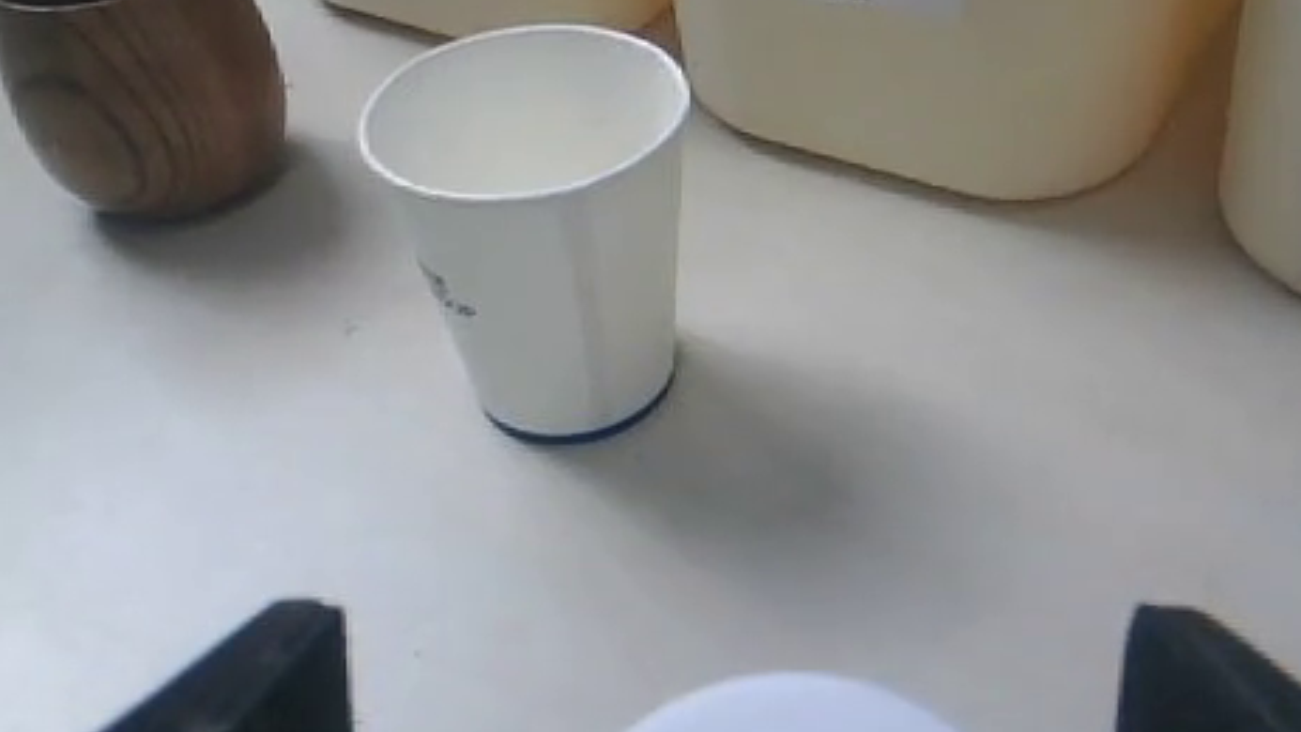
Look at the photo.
Q1. After a quarter turn clockwise, is the paper cup near (x=522, y=147) below or above the wooden cup near (x=136, y=57)?
A1. below

Q2. Someone named the side of the wooden cup near (x=136, y=57) that the paper cup near (x=522, y=147) is on and got it wrong. Which side did they name, right or left?
A2. left

